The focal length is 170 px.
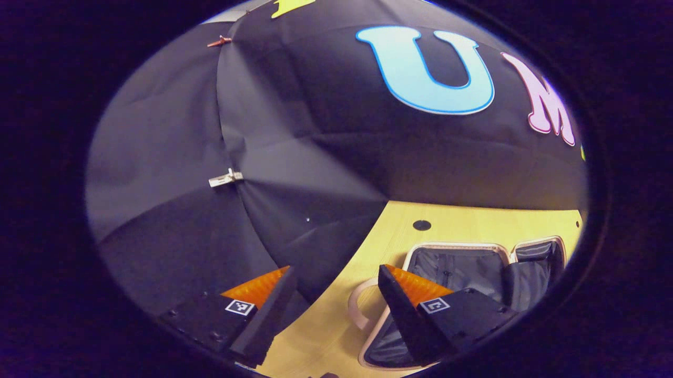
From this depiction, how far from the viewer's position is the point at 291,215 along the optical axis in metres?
0.512

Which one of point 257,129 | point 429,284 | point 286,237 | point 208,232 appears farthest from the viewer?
point 286,237

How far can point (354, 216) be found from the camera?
0.587 metres

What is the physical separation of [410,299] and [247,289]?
10.7cm

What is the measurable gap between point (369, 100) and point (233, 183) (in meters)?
0.435

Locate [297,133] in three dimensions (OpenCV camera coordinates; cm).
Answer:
(-11.5, -20.3, 47.3)

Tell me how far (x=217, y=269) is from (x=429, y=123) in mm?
690

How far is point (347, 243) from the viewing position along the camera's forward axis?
58.0 cm

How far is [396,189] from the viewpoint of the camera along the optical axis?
0.536 m

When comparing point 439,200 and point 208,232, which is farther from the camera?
point 439,200

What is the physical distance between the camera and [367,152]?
1.524ft

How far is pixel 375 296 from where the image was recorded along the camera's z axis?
25.7cm

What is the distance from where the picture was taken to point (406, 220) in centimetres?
48.3

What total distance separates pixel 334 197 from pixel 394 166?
219 mm

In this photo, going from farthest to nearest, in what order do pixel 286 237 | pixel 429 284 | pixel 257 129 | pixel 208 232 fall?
pixel 286 237, pixel 257 129, pixel 208 232, pixel 429 284

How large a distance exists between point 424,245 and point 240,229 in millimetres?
461

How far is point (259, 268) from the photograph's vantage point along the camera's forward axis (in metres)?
0.429

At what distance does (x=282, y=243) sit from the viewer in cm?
49.8

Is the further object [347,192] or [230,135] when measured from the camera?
[347,192]

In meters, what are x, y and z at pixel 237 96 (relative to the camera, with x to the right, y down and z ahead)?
(-0.290, -0.321, 0.356)

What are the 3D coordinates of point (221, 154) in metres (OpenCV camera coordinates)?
(-0.315, -0.119, 0.377)

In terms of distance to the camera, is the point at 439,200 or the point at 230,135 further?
the point at 439,200

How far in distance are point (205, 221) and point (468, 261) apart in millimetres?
601
